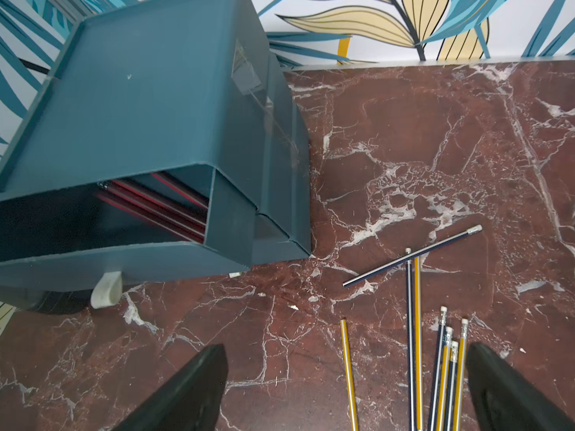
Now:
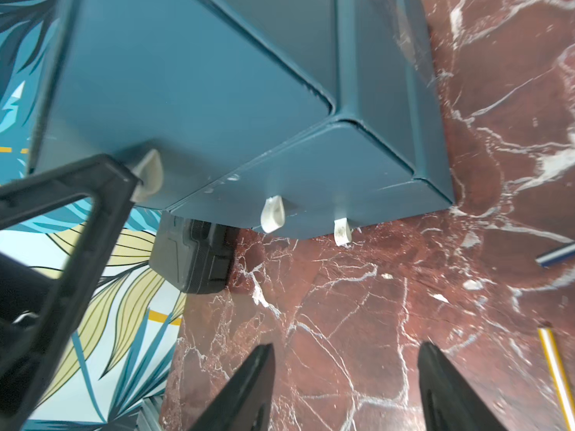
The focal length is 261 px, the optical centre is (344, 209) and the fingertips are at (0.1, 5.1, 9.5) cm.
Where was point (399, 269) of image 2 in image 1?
[270, 290]
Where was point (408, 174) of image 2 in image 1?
[286, 237]
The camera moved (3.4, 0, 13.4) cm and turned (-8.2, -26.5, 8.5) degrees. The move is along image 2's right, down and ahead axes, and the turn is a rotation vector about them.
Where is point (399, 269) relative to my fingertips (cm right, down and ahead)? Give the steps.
In image 1: (270, 290)
Lens distortion: small, but non-square pixels can throw off triangulation
Depth ≈ 23.8 cm
Right of the camera ≈ 5.0 cm
Down from the camera ≈ 5.1 cm
From the fingertips = (right, down, depth) - fingertips = (5.0, 5.1, 23.8) - (0.1, 5.1, 9.5) = (4.9, 0.0, 14.3) cm
Between the fingers? no
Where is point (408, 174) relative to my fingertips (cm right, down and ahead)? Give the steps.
In image 1: (286, 237)
Lens distortion: small, but non-square pixels can throw off triangulation
Depth ≈ 15.4 cm
Right of the camera ≈ 3.8 cm
Down from the camera ≈ -1.9 cm
From the fingertips = (right, down, depth) - fingertips = (3.8, -1.9, 15.4) - (0.1, 5.1, 9.5) = (3.7, -7.0, 5.9) cm
Between the fingers? no
